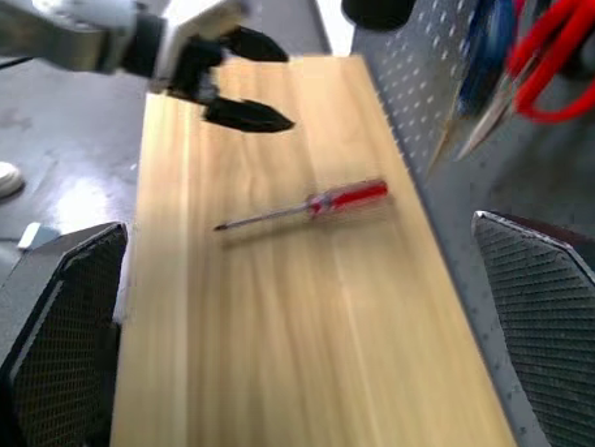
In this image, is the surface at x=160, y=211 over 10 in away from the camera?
yes
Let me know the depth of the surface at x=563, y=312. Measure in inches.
3.1 in
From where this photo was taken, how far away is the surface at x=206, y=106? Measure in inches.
15.5 in
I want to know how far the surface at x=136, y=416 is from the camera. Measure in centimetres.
36.7 cm
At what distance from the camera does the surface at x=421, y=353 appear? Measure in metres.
0.421 m
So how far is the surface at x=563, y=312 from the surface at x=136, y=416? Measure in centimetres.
35.0 cm
